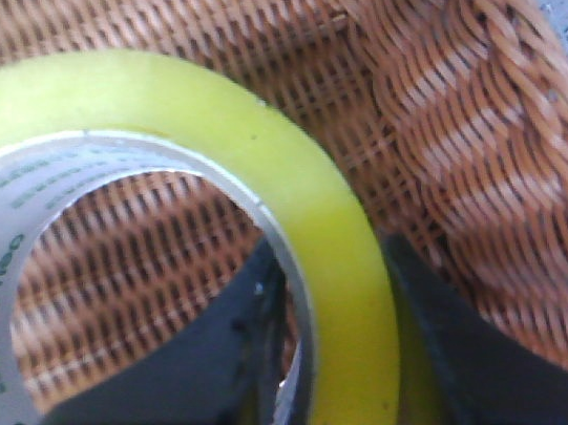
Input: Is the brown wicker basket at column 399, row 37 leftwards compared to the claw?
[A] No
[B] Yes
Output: A
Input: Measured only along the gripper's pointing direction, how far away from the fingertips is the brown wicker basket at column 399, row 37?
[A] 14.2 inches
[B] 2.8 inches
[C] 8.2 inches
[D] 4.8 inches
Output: B
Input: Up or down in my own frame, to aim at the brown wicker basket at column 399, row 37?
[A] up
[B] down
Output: A
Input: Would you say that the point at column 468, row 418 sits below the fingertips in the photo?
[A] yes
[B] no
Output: A
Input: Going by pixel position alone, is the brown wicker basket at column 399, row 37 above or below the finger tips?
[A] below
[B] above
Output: B
